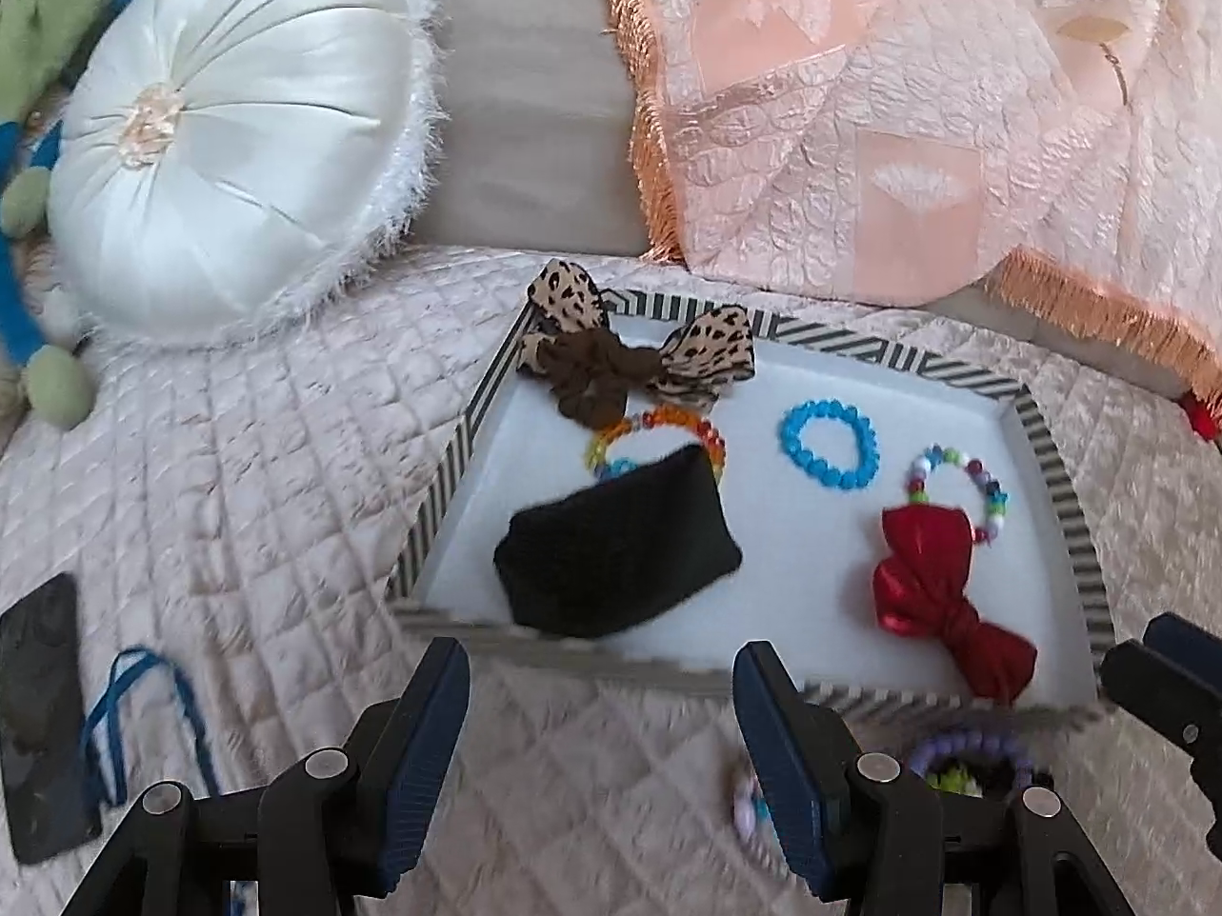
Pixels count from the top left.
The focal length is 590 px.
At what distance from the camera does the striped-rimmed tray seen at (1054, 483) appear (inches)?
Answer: 10.6
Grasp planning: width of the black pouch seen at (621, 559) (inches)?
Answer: 2.3
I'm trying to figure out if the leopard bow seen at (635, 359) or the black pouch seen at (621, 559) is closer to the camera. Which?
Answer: black pouch
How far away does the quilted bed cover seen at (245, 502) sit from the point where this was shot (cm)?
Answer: 27.9
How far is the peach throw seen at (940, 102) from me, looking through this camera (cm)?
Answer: 29.8
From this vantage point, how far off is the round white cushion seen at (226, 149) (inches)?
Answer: 11.0
